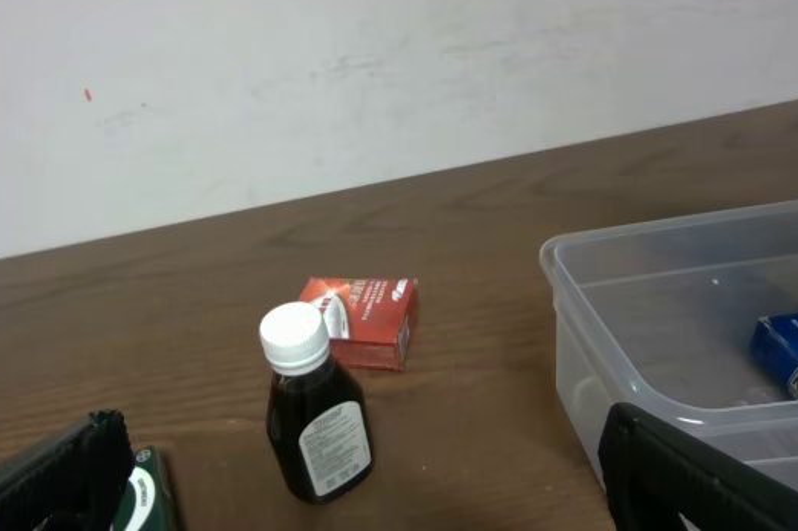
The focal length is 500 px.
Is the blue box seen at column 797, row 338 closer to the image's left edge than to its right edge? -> no
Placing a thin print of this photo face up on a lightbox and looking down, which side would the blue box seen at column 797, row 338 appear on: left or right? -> right
